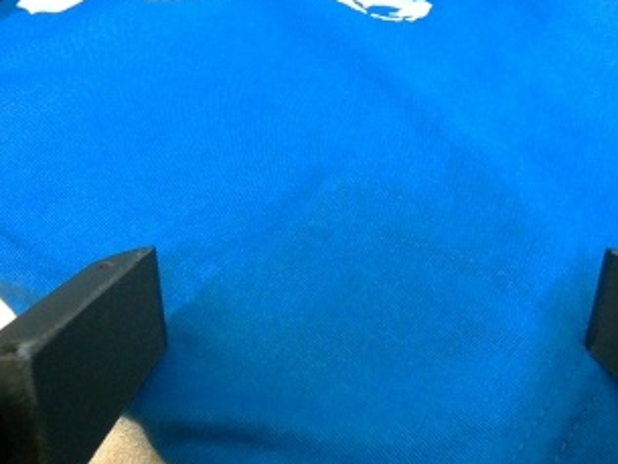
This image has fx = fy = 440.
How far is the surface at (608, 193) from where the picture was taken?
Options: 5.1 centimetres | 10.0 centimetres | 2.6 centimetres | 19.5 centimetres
10.0 centimetres
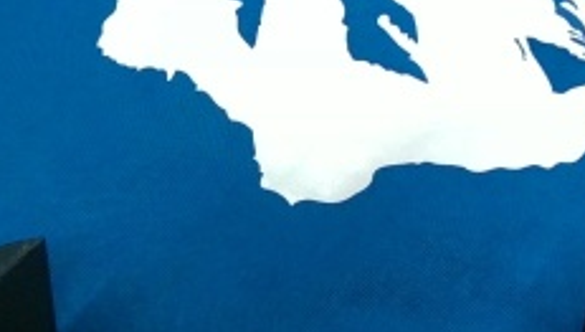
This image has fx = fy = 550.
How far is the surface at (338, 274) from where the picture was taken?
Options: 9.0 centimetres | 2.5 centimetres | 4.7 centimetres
9.0 centimetres
